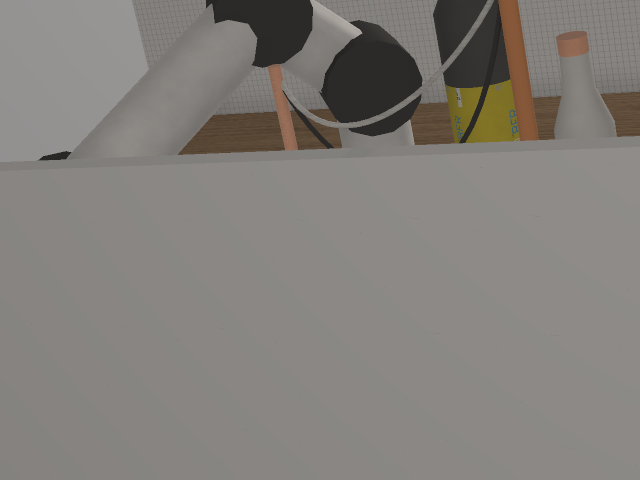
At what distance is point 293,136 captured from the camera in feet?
4.799

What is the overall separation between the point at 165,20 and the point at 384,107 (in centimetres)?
73.2

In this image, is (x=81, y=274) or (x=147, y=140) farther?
(x=147, y=140)

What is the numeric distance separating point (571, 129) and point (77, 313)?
22.11 inches

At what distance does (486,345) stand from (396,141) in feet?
2.383

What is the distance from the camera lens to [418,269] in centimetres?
104.1

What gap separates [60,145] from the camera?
17.008 ft

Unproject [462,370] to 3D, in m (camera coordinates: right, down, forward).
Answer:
(0.097, 0.089, 1.059)

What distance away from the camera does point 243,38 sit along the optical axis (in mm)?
1652

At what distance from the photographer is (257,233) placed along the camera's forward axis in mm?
1087

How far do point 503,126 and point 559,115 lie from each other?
0.168 metres

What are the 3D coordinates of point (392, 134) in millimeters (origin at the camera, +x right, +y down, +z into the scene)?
(81, -119, 1740)

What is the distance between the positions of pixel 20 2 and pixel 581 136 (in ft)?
12.387

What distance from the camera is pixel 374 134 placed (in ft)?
5.631

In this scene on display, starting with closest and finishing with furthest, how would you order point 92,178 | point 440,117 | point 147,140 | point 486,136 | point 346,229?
point 346,229 → point 92,178 → point 147,140 → point 486,136 → point 440,117

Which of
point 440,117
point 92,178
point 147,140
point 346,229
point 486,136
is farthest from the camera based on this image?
point 440,117

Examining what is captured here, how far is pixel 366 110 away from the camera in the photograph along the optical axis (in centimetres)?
170.6

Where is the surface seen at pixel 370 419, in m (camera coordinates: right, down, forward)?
(0.036, 0.129, 1.110)

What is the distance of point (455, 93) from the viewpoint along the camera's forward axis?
66.58 inches

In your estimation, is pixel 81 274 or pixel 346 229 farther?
pixel 81 274

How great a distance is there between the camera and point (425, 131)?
2.088m

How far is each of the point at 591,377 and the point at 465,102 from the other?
2.332 feet

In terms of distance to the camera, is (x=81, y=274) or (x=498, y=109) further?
(x=498, y=109)
